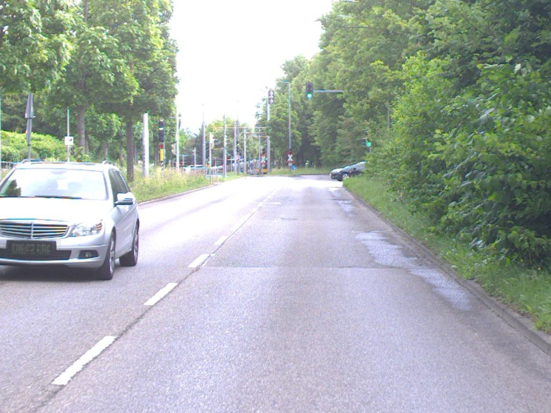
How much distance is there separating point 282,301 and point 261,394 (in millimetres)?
7120

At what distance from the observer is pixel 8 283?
19666 millimetres

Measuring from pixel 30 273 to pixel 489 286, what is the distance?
6084 millimetres

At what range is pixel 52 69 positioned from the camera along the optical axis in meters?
36.3

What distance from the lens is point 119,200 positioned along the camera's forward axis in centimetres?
2166

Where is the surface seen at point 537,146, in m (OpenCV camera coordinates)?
(2.67, -0.61, 16.81)

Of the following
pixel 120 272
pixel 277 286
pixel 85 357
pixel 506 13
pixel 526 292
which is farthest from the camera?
pixel 506 13

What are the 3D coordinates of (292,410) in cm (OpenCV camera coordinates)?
(10, 123, 1006)

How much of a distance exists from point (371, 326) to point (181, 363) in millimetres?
3261

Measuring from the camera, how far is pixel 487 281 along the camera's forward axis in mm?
19432

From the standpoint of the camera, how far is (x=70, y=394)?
10.8 meters

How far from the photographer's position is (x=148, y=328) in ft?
48.9

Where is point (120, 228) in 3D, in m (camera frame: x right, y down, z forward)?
(-1.94, 0.27, 20.84)

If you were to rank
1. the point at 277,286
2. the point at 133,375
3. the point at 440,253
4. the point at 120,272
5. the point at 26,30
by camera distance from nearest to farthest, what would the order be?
the point at 133,375
the point at 277,286
the point at 120,272
the point at 440,253
the point at 26,30

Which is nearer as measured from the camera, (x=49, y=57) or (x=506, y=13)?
(x=506, y=13)

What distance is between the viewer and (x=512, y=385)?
11.3 m

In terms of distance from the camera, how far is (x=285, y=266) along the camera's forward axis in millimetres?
23473

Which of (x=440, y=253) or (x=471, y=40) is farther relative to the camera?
(x=440, y=253)

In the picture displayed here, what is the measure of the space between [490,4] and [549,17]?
129 inches

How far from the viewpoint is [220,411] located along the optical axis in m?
10.0

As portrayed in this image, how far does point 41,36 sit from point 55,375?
25.8m

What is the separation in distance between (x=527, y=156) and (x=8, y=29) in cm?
2070

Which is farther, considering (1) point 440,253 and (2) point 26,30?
(2) point 26,30
